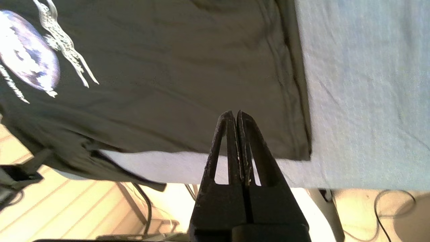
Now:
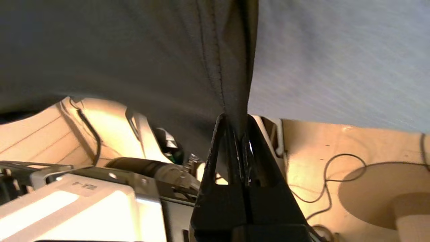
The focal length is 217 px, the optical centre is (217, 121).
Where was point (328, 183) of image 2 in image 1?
[380, 218]
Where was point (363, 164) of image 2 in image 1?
[411, 198]
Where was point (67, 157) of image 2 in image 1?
[122, 222]
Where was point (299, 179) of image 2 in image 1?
[350, 219]
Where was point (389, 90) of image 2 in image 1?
[407, 173]
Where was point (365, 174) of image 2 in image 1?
[417, 208]
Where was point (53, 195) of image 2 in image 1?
out of view
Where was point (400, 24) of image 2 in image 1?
[401, 148]
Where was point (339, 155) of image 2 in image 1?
[385, 190]
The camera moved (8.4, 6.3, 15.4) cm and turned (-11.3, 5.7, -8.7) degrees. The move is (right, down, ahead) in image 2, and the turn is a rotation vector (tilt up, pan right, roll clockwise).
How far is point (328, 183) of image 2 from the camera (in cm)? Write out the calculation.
In image 1: (380, 218)
Lens distortion: small
Without the rotation = (380, 218) rotated by (11.3, -5.7, 8.7) degrees = (328, 185)
Shift in y = 185 - 183 = 2 px, too small to triangulate
Depth ≈ 92.5 cm
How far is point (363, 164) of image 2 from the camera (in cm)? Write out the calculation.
In image 1: (411, 198)
Lens distortion: small
Without the rotation = (411, 198) rotated by (11.3, -5.7, 8.7) degrees = (357, 172)
Shift in y = 172 - 164 = 8 px, too small to triangulate
Depth ≈ 81.1 cm
